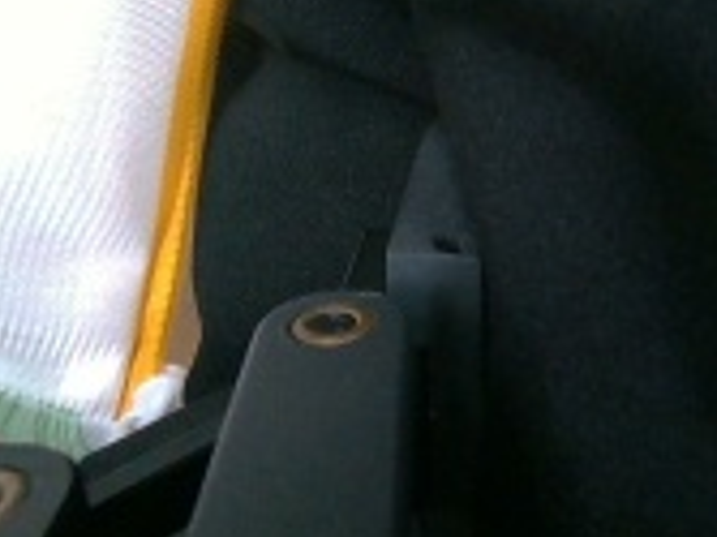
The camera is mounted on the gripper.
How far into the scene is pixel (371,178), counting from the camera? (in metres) 0.120
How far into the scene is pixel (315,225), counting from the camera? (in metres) 0.127
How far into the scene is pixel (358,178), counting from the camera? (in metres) 0.122
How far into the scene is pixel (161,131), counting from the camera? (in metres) 0.163
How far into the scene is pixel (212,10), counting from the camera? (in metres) 0.149
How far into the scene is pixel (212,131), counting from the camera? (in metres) 0.153
